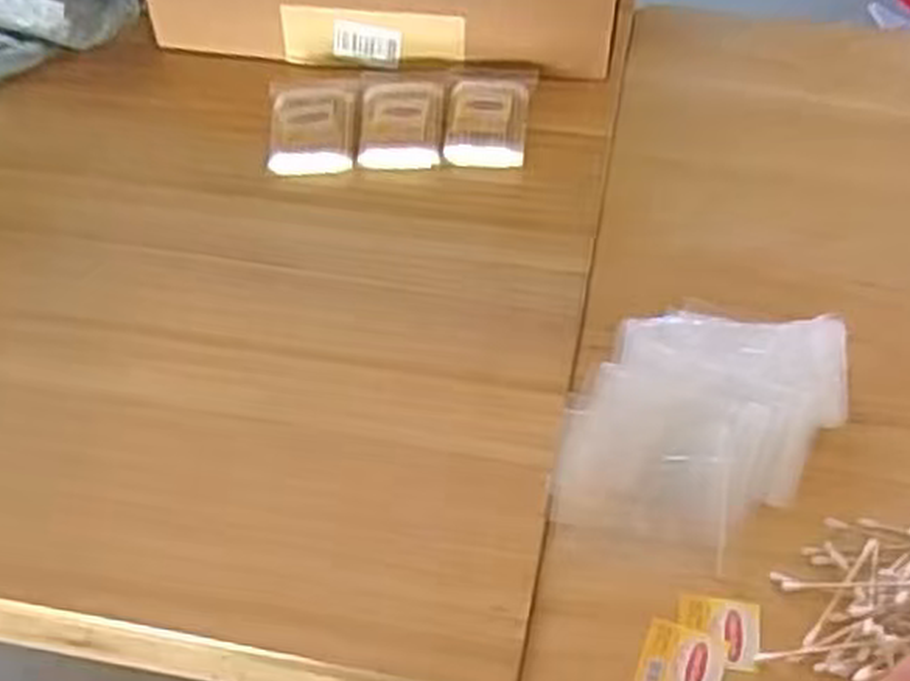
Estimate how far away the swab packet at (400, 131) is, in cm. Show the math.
Edge pixels: (400, 81), (400, 171)
True size ≈ 6.6 cm
Apparent size = 171 - 81 = 90 px
Focal length ≈ 1020 px
Distance from the camera = focal length · true size / apparent size = 1020 · 6.6 / 90 = 74.8 cm
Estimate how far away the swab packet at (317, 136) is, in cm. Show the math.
Edge pixels: (312, 84), (312, 177)
True size ≈ 6.8 cm
Apparent size = 177 - 84 = 93 px
Distance from the camera = focal length · true size / apparent size = 1020 · 6.8 / 93 = 74.6 cm
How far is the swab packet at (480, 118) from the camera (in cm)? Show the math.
Edge pixels: (485, 78), (485, 170)
True size ≈ 6.7 cm
Apparent size = 170 - 78 = 92 px
Distance from the camera = focal length · true size / apparent size = 1020 · 6.7 / 92 = 74.3 cm
